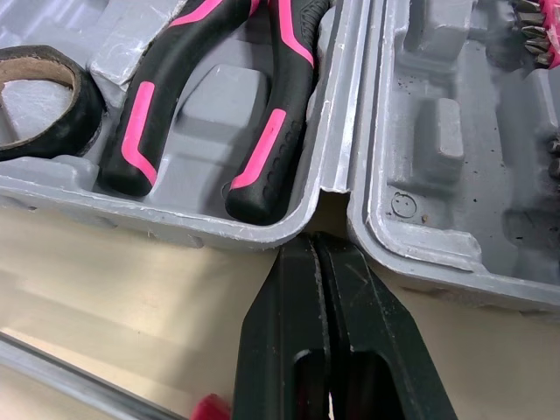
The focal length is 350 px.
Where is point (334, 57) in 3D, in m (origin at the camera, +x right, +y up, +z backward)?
(0.015, 0.043, -0.095)

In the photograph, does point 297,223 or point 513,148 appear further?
point 513,148

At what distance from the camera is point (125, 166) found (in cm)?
9.3

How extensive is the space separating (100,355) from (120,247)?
0.031 meters

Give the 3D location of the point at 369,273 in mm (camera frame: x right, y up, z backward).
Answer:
(18, -13, -70)

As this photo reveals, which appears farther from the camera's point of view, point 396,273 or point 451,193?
point 451,193

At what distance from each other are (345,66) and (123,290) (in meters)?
0.091

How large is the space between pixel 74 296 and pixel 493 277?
0.112 metres

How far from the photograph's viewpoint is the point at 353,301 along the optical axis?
63 millimetres

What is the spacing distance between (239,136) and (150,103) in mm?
27

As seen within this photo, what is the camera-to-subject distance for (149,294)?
0.101 metres

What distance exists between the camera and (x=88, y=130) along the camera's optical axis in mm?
104

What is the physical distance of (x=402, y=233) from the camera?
8.0 centimetres

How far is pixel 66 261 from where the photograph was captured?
10.4cm

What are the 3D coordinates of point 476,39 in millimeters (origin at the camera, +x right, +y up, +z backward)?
(76, 66, -130)

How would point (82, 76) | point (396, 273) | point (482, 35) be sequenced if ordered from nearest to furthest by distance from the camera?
1. point (396, 273)
2. point (82, 76)
3. point (482, 35)

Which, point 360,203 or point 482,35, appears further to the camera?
point 482,35

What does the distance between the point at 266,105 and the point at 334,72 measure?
2.5 centimetres

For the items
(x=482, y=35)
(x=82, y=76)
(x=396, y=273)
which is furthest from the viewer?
(x=482, y=35)

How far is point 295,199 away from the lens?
0.269 ft

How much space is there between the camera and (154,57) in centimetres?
10.4

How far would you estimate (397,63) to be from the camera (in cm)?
12.3

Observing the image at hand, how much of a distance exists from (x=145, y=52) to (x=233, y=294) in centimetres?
8.1
